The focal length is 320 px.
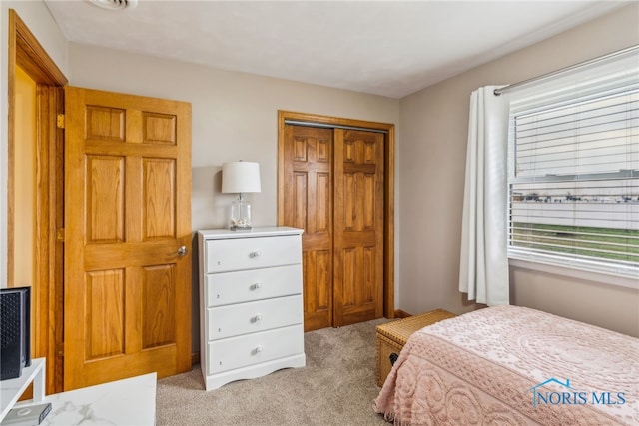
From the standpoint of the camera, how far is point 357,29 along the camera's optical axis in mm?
2121

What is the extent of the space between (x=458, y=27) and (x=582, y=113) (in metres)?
0.97

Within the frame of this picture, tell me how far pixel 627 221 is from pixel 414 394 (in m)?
1.58

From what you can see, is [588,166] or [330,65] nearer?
[588,166]

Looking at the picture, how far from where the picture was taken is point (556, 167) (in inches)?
87.0

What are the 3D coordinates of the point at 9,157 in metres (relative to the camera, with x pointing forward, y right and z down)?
(1.46, -1.40, -0.25)

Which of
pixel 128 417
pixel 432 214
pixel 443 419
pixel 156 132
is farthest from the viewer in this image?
pixel 432 214

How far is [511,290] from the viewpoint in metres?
2.47

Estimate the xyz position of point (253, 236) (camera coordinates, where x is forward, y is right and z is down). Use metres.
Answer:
(2.38, -0.49, 0.17)

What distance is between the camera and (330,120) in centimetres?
320

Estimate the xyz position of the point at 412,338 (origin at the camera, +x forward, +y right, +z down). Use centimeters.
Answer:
(185, 54, 72)

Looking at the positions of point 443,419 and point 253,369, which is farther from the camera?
point 253,369

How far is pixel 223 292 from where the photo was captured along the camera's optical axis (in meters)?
2.29

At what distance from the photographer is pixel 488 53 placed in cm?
246

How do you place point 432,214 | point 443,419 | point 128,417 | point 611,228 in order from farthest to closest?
point 432,214 → point 611,228 → point 443,419 → point 128,417

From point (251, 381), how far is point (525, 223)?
7.73 ft

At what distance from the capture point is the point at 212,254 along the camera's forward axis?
7.39 ft

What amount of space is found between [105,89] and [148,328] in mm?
1783

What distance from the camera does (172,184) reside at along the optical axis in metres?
2.42

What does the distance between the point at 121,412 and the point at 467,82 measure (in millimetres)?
3182

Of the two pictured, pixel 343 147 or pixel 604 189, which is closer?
pixel 604 189

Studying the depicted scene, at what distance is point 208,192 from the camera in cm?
269

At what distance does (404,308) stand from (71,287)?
3.01 meters
